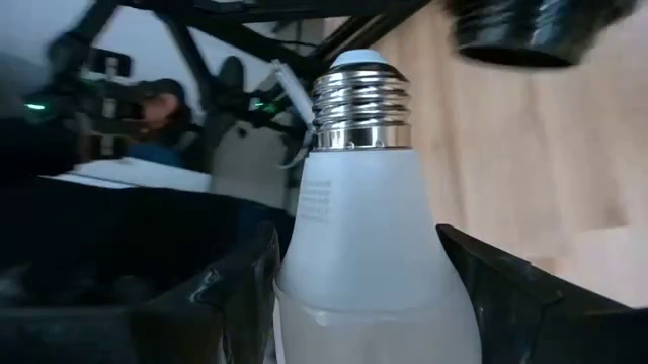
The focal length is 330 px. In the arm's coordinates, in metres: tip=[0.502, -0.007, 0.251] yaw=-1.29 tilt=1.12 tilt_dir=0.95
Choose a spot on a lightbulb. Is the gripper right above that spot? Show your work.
Lightbulb: at (359, 233)
Where the gripper would land: (602, 293)
Offset right in the image ≈ 0.021 m (as if seen from straight overhead; perspective puts the point's pixel left of the landing spot)
Offset up in the image ≈ -0.006 m (as if seen from straight overhead; perspective puts the point's pixel above the landing spot)
Image right, in the arm's axes = (cos(yaw), sin(yaw)) = (cos(-1.29), sin(-1.29)) = (0.277, -0.961)
Image up, in the arm's axes = (-sin(yaw), cos(yaw)) = (0.961, 0.277)
Move = offset right * image right + offset up * image up = 0.021 * (0.277, -0.961) + (-0.006) * (0.961, 0.277) = (0.000, -0.022) m
Goal = tip + move = (0.502, -0.007) + (0.000, -0.022) = (0.502, -0.029) m
Length of the move = sqrt(0.000^2 + (-0.022)^2) = 0.022 m
Lined up (within 0.02 m)? 0.022 >= 0.02, so no
